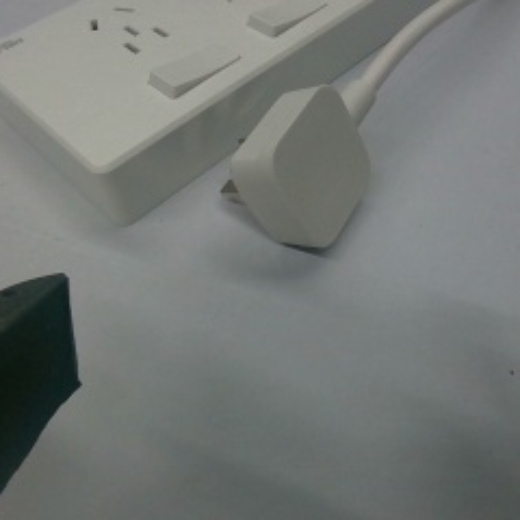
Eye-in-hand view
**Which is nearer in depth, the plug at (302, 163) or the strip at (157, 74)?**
The plug is the nearer one.

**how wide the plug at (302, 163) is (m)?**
Best guess: 0.037 metres.

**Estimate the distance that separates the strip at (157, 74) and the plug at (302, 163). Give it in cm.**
I get 6.1 centimetres.

